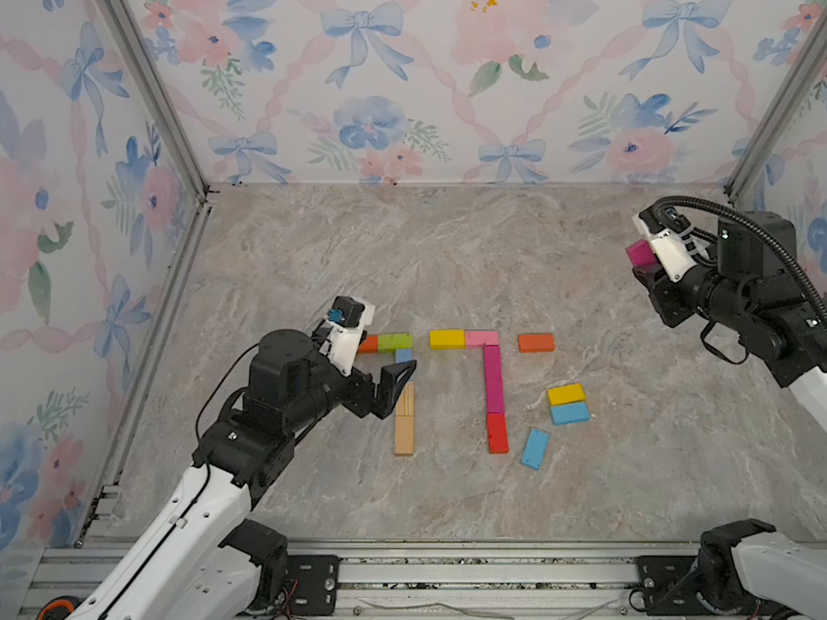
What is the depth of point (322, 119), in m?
1.138
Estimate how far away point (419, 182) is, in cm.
125.7
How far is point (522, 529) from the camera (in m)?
0.808
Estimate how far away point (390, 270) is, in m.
1.099
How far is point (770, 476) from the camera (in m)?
0.858
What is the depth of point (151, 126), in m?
1.088
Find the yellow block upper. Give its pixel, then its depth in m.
(439, 339), 0.987 m
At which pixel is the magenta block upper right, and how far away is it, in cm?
(495, 386), 94.4 cm
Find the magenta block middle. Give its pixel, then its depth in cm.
(492, 364), 97.0 cm
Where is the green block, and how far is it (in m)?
(387, 343), 0.983 m
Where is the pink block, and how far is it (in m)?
(474, 339), 0.991 m
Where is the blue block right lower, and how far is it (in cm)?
(562, 415), 91.2 cm
